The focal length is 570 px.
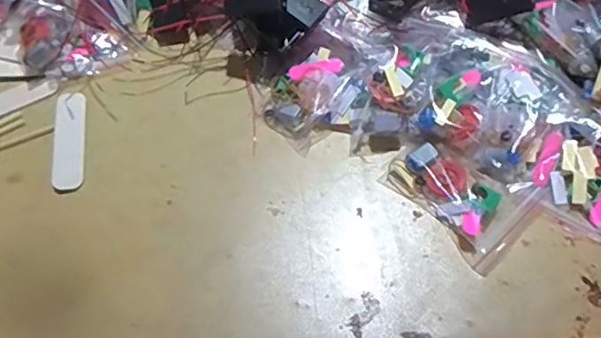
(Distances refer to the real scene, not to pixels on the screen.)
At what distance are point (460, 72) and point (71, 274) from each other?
14.98 inches

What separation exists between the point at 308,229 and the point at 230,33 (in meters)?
0.224

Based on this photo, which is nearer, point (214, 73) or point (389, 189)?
point (389, 189)

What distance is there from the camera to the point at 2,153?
0.528m

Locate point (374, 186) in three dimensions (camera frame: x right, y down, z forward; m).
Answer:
(0.064, 0.015, 0.496)

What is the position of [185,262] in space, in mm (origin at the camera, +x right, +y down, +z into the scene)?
(-95, 77, 473)

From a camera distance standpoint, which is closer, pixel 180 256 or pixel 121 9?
pixel 180 256

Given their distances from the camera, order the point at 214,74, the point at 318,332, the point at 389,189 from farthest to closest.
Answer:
1. the point at 214,74
2. the point at 389,189
3. the point at 318,332

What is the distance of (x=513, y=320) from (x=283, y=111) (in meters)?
0.260

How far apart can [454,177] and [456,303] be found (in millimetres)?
103

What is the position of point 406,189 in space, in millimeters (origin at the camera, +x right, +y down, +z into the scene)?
(91, 18, 490)

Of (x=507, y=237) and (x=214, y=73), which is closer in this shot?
(x=507, y=237)

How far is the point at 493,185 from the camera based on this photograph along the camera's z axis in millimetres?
483

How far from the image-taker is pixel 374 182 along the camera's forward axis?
0.497m

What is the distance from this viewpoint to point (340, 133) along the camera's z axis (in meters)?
0.523

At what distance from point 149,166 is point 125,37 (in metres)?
0.148

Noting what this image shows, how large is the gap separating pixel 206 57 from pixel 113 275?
0.230 meters

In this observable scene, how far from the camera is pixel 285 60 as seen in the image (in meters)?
0.537

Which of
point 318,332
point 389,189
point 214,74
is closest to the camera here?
point 318,332

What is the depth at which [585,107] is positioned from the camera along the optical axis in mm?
491

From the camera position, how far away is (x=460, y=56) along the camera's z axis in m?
0.522

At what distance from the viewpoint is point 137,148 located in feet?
1.731

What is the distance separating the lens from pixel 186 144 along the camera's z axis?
52.5cm
